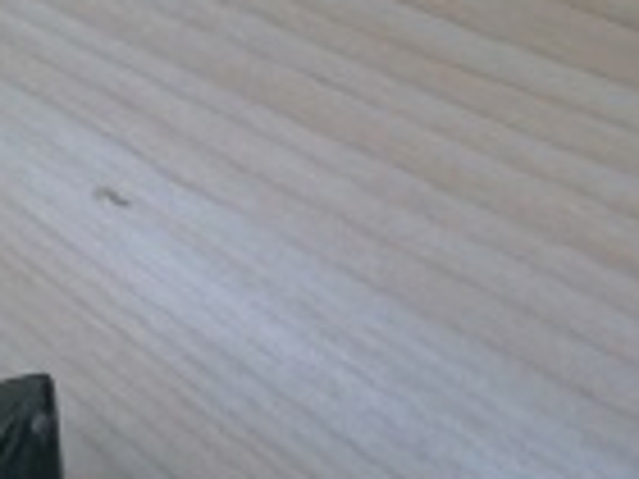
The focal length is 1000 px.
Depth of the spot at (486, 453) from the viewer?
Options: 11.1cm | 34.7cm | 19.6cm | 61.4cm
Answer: 11.1cm
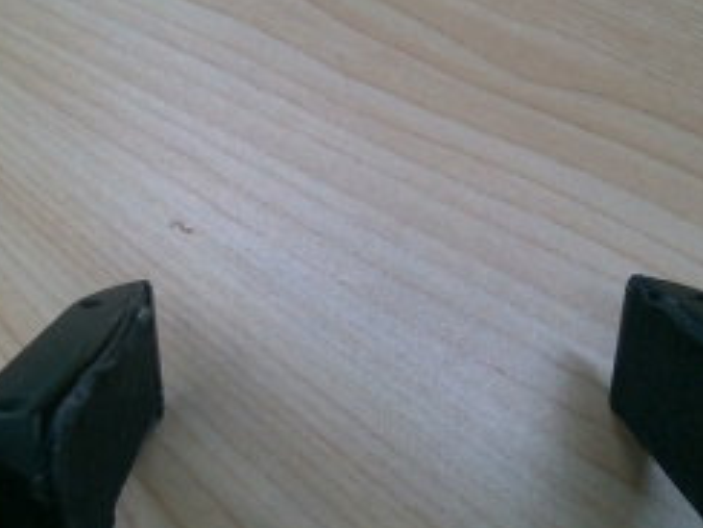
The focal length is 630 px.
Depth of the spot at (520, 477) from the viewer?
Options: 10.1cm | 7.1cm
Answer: 10.1cm
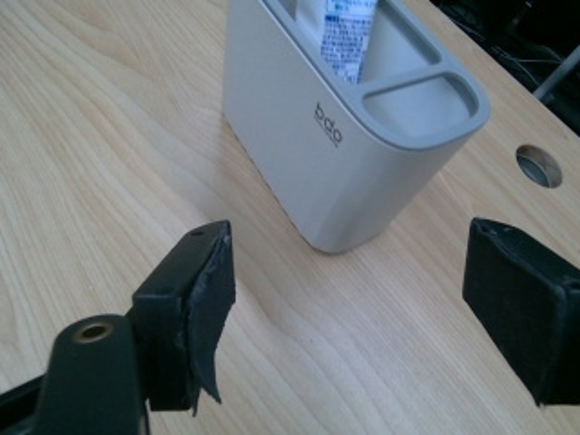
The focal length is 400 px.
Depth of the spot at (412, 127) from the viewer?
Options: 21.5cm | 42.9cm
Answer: 21.5cm
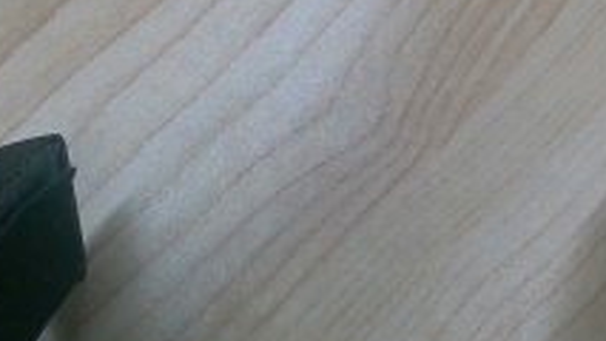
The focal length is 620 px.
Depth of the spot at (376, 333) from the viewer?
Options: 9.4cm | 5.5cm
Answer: 9.4cm
